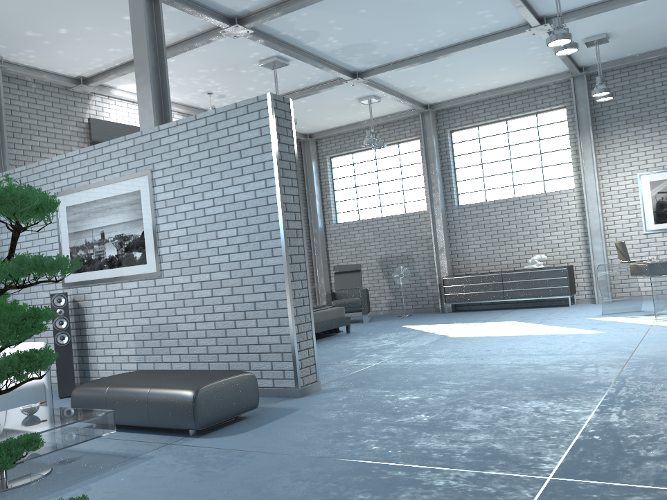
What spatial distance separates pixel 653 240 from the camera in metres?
10.1

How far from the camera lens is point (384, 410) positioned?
423 cm

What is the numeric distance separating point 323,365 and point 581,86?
23.2ft

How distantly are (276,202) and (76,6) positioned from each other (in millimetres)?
3383

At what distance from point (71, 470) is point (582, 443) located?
2808 millimetres

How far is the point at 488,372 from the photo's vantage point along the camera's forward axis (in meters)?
5.24

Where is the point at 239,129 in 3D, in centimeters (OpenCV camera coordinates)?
(-79, -103, 522)

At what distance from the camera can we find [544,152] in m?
11.1

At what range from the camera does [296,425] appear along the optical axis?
406 centimetres

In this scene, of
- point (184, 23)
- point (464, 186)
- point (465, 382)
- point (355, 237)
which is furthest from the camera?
point (355, 237)

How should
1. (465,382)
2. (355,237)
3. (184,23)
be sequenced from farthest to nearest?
(355,237) → (184,23) → (465,382)

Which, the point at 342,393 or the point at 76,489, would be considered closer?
the point at 76,489

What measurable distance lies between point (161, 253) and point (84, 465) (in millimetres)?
2487

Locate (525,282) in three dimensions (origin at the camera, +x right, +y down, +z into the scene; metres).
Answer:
(3.34, 0.57, 10.68)

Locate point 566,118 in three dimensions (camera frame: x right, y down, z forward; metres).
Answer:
(4.15, -2.34, 10.95)

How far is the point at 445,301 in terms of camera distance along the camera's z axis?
11445 mm

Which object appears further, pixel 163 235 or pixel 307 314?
pixel 163 235

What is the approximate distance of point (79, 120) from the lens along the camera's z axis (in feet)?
28.7

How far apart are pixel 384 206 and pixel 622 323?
6197mm

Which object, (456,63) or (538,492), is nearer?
(538,492)

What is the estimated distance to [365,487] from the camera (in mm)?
2775

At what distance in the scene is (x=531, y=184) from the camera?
37.0 feet

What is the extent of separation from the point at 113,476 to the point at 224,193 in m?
2.65
